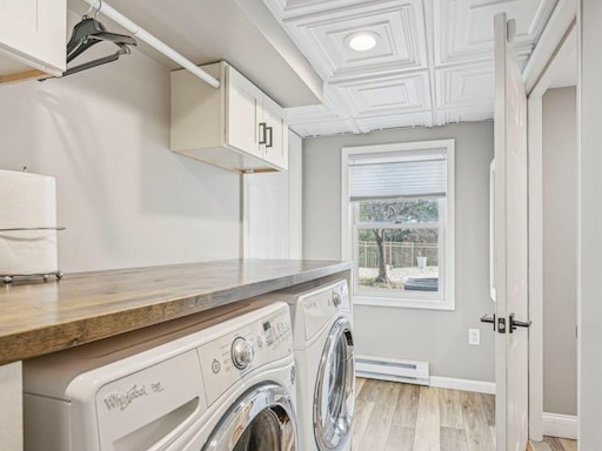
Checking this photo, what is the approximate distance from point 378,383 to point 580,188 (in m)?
2.41

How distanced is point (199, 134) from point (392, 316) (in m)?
2.40

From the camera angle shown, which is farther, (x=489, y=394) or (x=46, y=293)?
(x=489, y=394)

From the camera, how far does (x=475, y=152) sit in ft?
10.3

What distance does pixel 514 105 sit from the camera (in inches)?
67.7

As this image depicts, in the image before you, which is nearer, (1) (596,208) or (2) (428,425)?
(1) (596,208)

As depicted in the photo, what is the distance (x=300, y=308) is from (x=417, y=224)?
2382mm

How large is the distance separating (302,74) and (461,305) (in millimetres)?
2312

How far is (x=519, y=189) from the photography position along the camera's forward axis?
1894 millimetres

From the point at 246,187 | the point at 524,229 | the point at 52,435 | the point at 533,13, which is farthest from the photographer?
the point at 246,187

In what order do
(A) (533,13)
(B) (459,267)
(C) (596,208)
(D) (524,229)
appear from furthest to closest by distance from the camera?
(B) (459,267) > (D) (524,229) > (A) (533,13) > (C) (596,208)

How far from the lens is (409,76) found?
2310mm

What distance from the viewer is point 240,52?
1.72 meters

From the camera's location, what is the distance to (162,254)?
1.78 metres

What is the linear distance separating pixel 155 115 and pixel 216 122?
0.93 feet

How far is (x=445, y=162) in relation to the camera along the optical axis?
10.7 ft

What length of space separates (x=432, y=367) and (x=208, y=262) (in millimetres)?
2251

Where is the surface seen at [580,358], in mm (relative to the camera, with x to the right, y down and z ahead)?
(1052, 502, 1355)

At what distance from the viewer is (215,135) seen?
69.6 inches

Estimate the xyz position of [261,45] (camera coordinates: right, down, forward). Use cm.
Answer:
(-17, -79, 167)

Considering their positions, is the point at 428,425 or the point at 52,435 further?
the point at 428,425

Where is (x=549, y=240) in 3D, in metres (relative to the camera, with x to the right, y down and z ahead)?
(1.61, 0.10, 2.35)

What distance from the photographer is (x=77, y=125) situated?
4.58 ft
